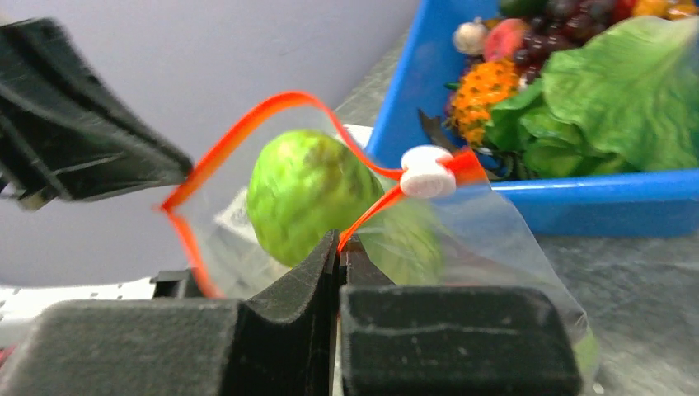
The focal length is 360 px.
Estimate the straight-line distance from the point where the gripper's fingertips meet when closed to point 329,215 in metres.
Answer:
0.015

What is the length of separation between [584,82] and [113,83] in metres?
0.638

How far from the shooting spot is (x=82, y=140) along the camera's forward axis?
213mm

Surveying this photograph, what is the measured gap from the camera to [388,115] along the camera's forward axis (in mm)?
413

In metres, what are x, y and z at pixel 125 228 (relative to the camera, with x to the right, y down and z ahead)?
(-0.431, 0.061, 0.665)

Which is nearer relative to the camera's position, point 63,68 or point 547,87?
point 63,68

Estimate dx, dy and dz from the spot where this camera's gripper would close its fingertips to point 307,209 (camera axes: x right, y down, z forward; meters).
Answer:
(-0.016, -0.013, 0.008)

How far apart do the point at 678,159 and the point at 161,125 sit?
68.2cm

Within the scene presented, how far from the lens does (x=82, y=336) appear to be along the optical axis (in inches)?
1.27

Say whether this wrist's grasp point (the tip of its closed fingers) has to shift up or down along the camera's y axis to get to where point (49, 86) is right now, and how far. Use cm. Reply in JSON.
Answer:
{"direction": "up", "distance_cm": 8.1}

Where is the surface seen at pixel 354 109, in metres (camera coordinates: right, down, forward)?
(-0.004, -0.173, 0.713)

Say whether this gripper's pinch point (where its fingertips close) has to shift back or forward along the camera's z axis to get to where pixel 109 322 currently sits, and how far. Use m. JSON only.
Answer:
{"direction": "back", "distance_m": 0.116}

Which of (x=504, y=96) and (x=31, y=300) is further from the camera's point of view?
(x=31, y=300)

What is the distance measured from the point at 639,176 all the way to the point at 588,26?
0.169m

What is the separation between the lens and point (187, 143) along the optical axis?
65.5 cm

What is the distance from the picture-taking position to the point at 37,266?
612 millimetres

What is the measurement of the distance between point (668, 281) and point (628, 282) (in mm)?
26

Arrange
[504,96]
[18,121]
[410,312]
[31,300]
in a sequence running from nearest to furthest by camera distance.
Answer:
[410,312] < [18,121] < [504,96] < [31,300]

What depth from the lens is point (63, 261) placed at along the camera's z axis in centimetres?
63.1

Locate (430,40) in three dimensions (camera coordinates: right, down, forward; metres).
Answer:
(0.103, -0.215, 0.493)

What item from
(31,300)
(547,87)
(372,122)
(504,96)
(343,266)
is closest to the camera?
(343,266)

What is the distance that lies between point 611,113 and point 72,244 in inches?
31.10

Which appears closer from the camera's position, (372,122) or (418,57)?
(418,57)

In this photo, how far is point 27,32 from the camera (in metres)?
0.199

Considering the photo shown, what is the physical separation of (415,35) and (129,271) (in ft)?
2.216

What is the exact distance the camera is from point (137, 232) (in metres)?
0.678

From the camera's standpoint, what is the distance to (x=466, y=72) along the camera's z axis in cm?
51.5
